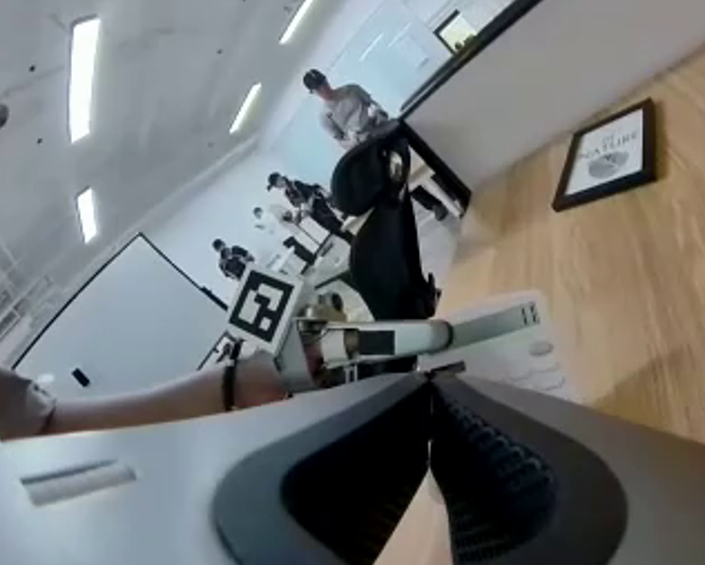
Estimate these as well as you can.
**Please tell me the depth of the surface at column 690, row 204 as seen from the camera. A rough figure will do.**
Depth: 22cm.

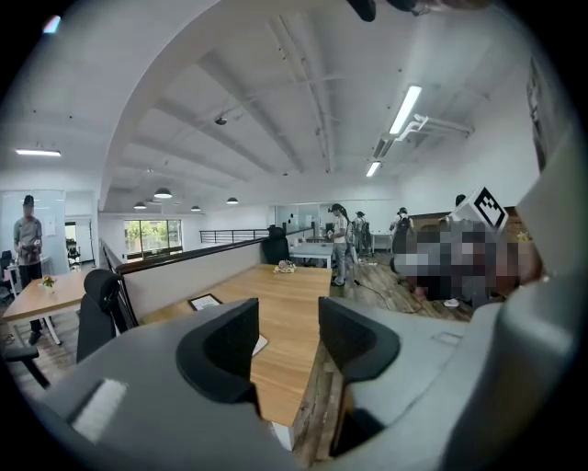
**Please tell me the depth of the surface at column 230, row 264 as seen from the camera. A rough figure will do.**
Depth: 113cm.

